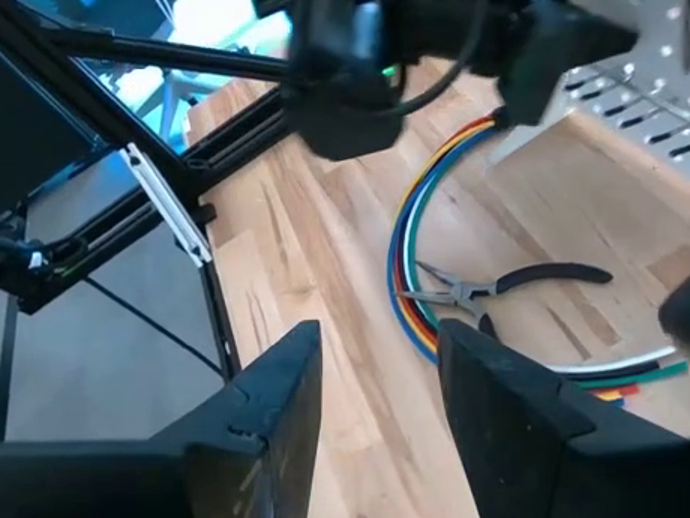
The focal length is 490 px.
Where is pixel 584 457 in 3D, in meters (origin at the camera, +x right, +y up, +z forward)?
(0.026, -0.022, 0.054)

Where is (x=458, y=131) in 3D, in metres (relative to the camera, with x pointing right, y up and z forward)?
(0.109, 0.123, 0.467)

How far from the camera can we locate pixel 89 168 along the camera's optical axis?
234.4 cm

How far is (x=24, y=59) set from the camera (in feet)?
1.395

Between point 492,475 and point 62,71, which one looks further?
point 62,71

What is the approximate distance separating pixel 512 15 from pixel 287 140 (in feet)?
1.188

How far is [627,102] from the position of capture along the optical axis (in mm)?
403

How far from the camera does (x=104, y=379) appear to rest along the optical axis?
1.592 metres

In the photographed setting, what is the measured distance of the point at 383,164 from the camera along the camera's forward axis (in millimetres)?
488

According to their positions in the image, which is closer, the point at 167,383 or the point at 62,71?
the point at 62,71

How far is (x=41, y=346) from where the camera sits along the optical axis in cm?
183.0

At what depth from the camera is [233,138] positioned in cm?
60.3

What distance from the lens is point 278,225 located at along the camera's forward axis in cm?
51.0

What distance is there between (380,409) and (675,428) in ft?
0.620

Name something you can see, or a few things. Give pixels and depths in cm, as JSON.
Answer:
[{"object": "black-handled pliers", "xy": [545, 272], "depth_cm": 36.3}]

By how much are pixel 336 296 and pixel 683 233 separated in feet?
0.879

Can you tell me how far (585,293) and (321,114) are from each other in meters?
0.230
